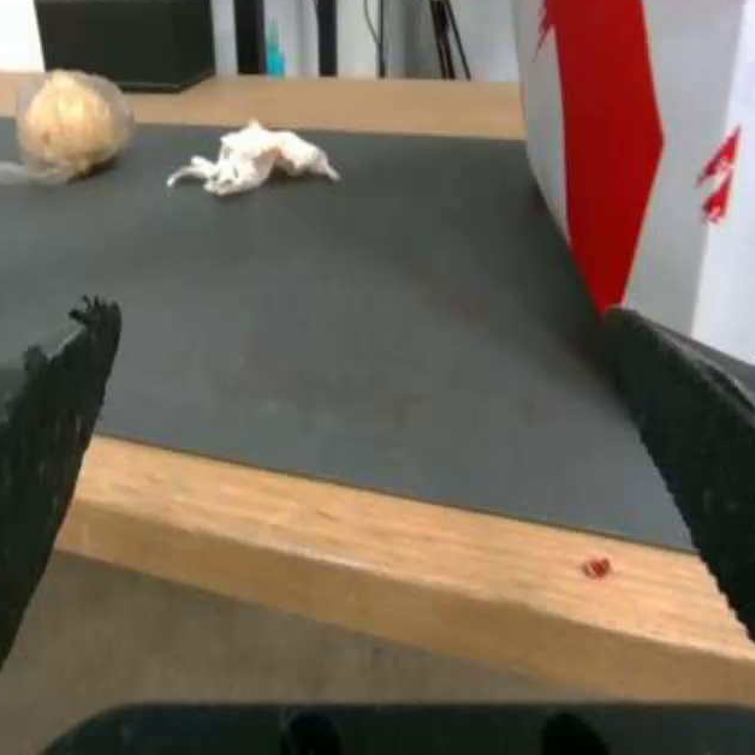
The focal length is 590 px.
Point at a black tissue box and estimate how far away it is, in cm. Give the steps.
Pixel: (142, 37)
Edges: (41, 44), (212, 36)
Span in pixels = sqrt((212 - 41)**2 + (44 - 36)**2) = 171 px
Actual span ~ 22.9 cm
Distance from the camera = focal length * actual span / span in pixels = 590 * 22.9 / 171 = 79.0 cm
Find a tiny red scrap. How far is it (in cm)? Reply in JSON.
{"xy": [599, 566], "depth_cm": 19.6}
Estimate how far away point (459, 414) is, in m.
0.258
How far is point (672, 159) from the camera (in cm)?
21.0
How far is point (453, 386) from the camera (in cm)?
27.1
